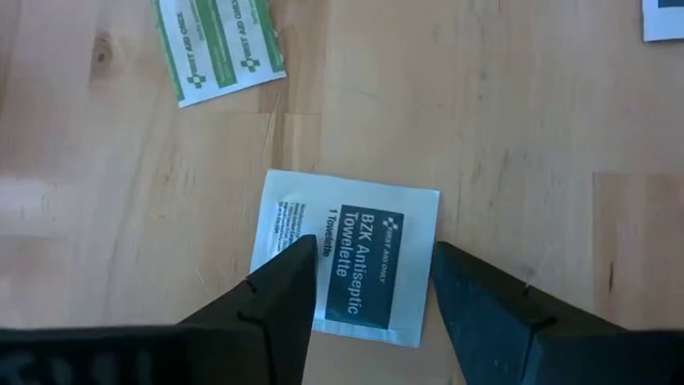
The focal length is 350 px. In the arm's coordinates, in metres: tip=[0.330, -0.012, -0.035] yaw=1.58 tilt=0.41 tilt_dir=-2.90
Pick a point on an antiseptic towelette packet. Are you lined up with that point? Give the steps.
Antiseptic towelette packet: pixel (347, 257)
Where the gripper would land: (377, 255)
Offset right in the image ≈ -0.009 m
Offset up in the image ≈ 0.000 m
Image right, in the arm's axes = (cos(yaw), sin(yaw)) = (cos(1.58), sin(1.58)) = (-0.009, 1.000)
Image up, in the arm's axes = (-sin(yaw), cos(yaw)) = (-1.000, -0.009)
Move = offset right × image right + offset up × image up = -0.009 × (-0.009, 1.000) + 0.000 × (-1.000, -0.009) = (0.000, -0.009) m
Goal = tip + move = (0.330, -0.012) + (0.000, -0.009) = (0.330, -0.021) m
Distance to move = √(0.000² + (-0.009)²) = 0.009 m
Lined up (within 0.02 m)? 0.009 < 0.02, so yes
